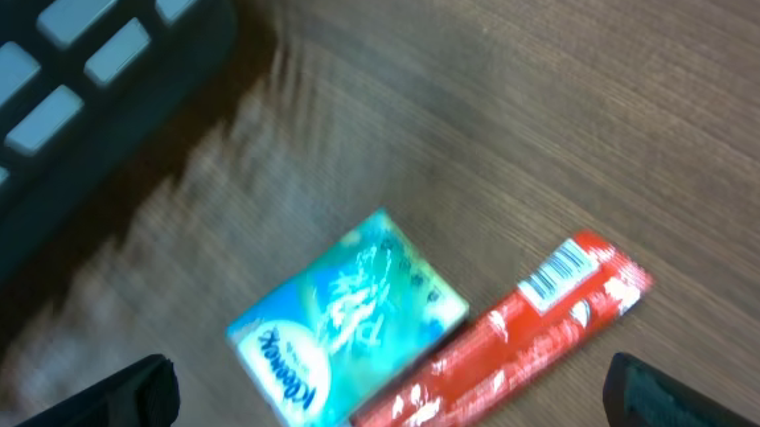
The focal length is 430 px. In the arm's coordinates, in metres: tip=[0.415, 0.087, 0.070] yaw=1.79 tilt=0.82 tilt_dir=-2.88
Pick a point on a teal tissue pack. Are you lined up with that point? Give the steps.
Teal tissue pack: pixel (354, 317)
Spot straight below the gripper: (395, 383)
Offset right in the image ≈ -0.015 m
Offset up in the image ≈ 0.022 m
Image right, in the arm's axes = (cos(yaw), sin(yaw)) = (cos(1.79), sin(1.79)) = (-0.217, 0.976)
Image up, in the arm's axes = (-sin(yaw), cos(yaw)) = (-0.976, -0.217)
Move = offset right × image right + offset up × image up = -0.015 × (-0.217, 0.976) + 0.022 × (-0.976, -0.217) = (-0.018, -0.019) m
Target = tip + move = (0.415, 0.087) + (-0.018, -0.019) = (0.397, 0.068) m
Distance to move = √((-0.018)² + (-0.019)²) = 0.026 m
Lined up (within 0.02 m)? 0.026 ≥ 0.02, so no
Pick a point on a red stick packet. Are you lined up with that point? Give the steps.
Red stick packet: pixel (566, 303)
Spot straight below the gripper: (395, 383)
Offset right in the image ≈ 0.065 m
Offset up in the image ≈ 0.030 m
Image right, in the arm's axes = (cos(yaw), sin(yaw)) = (cos(1.79), sin(1.79)) = (-0.217, 0.976)
Image up, in the arm's axes = (-sin(yaw), cos(yaw)) = (-0.976, -0.217)
Move = offset right × image right + offset up × image up = 0.065 × (-0.217, 0.976) + 0.030 × (-0.976, -0.217) = (-0.043, 0.057) m
Target = tip + move = (0.415, 0.087) + (-0.043, 0.057) = (0.372, 0.144) m
Distance to move = √((-0.043)² + 0.057²) = 0.071 m
Lined up (within 0.02 m)? 0.071 ≥ 0.02, so no
